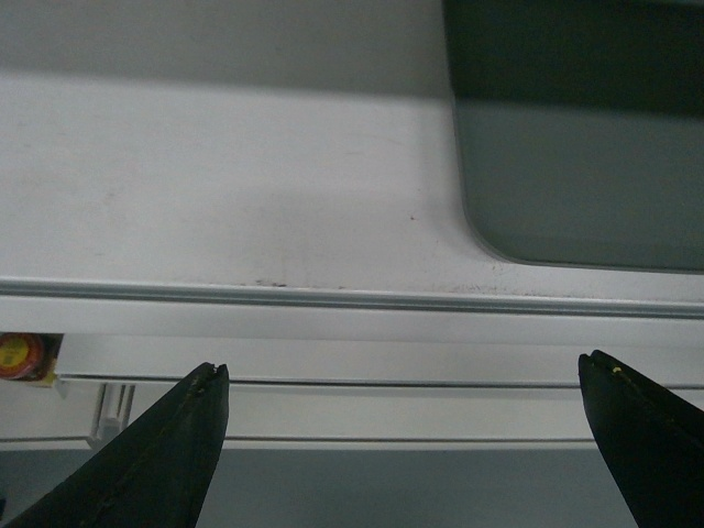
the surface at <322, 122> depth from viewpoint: 24.7cm
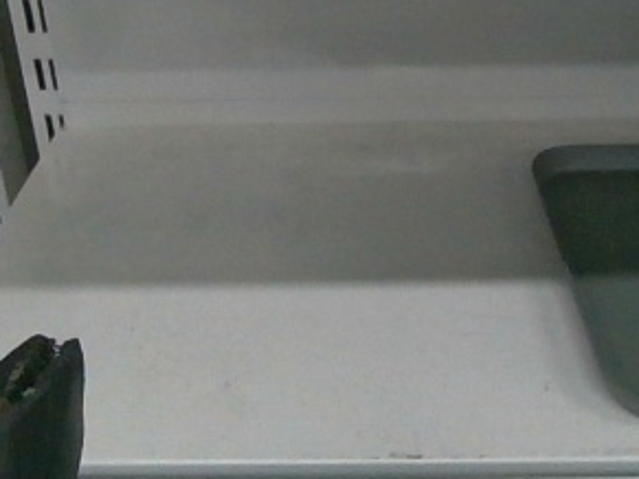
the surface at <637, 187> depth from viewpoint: 59.9cm
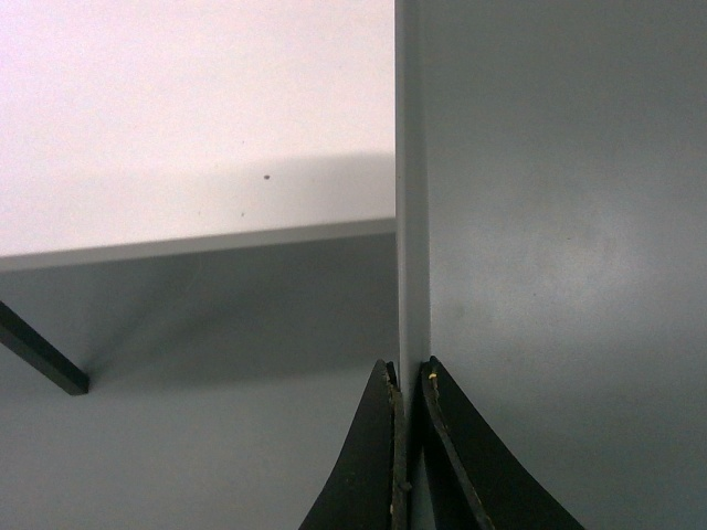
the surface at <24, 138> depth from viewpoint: 27.7cm
